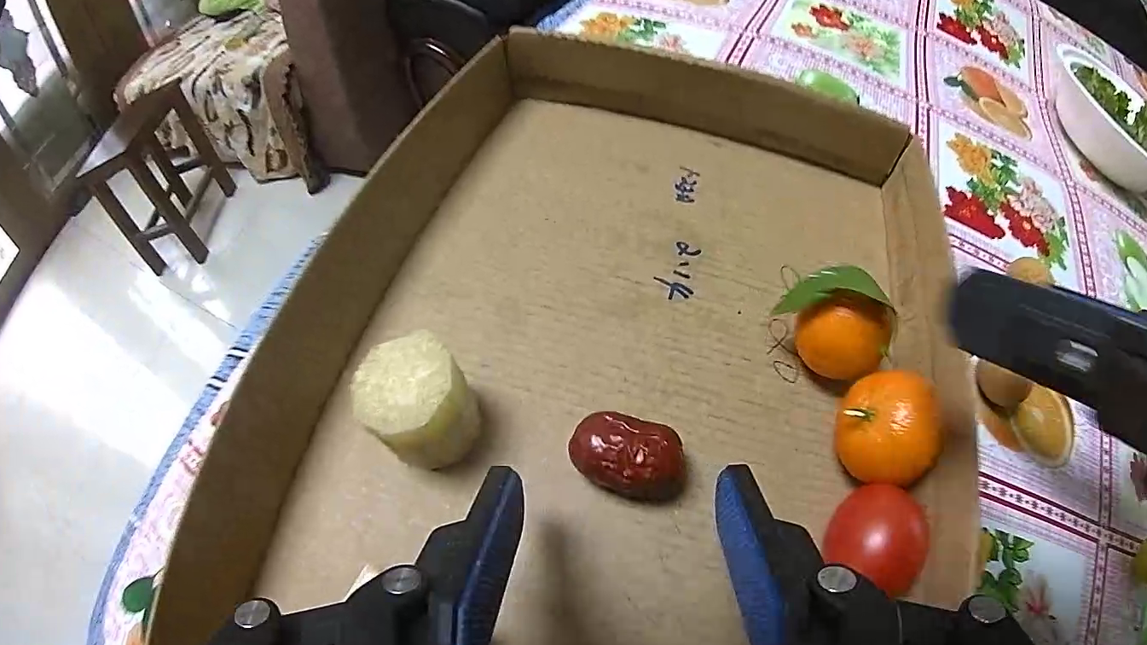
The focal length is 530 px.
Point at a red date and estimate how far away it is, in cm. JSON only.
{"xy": [636, 459], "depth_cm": 13.8}
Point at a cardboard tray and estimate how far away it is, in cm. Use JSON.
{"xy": [523, 220], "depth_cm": 20.4}
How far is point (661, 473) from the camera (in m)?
0.139
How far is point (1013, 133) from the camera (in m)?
0.271
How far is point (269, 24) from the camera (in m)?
1.212
